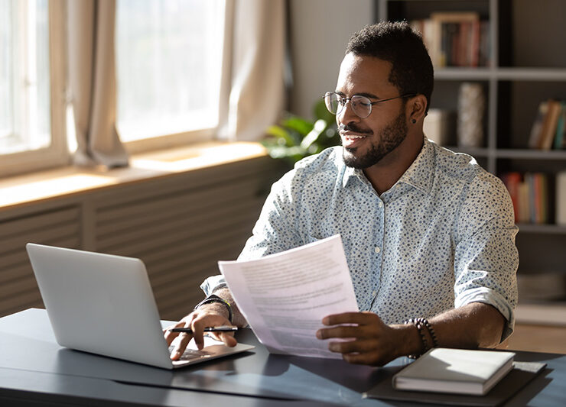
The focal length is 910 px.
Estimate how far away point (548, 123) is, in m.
4.340
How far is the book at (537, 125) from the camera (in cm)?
437.3
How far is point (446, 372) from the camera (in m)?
1.504
